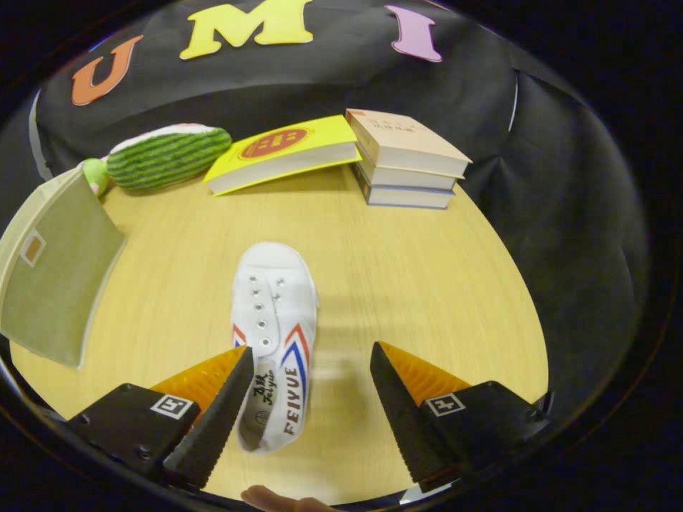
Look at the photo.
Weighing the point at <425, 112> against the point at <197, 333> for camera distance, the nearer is the point at <197, 333>.
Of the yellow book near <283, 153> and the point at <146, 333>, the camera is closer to the point at <146, 333>.
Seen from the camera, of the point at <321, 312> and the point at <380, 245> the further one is the point at <380, 245>.
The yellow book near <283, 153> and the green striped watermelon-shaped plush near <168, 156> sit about 0.227 metres from each other.
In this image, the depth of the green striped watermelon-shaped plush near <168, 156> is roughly 0.291 metres.
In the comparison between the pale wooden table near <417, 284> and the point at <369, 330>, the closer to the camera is the point at <369, 330>.
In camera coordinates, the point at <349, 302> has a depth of 0.242 metres.
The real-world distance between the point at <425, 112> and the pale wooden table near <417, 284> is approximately 0.663 metres.
